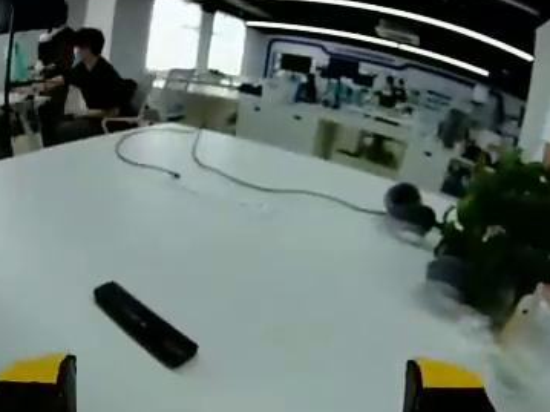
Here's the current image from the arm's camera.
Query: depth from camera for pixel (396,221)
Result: 0.689 m
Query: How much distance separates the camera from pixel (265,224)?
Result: 0.621 m
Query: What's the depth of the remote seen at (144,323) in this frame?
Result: 0.314 m
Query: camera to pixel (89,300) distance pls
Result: 0.337 m
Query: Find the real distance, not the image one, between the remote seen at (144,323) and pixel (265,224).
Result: 0.343 m
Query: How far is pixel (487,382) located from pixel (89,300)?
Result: 0.526 m
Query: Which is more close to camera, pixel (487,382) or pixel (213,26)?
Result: pixel (487,382)
